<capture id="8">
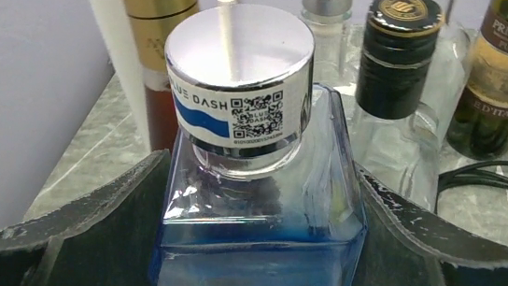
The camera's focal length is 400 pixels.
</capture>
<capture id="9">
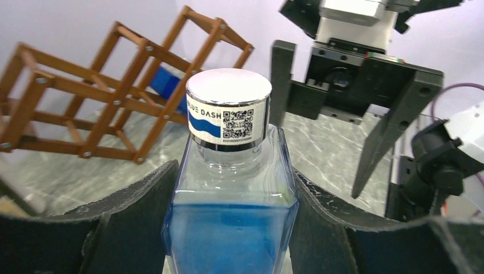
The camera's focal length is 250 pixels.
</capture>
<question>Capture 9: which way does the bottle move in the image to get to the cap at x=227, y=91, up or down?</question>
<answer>Up.</answer>
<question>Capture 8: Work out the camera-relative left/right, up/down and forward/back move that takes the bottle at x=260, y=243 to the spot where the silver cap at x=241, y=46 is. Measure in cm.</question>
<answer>Left 0.4 cm, up 4.6 cm and back 0.4 cm.</answer>
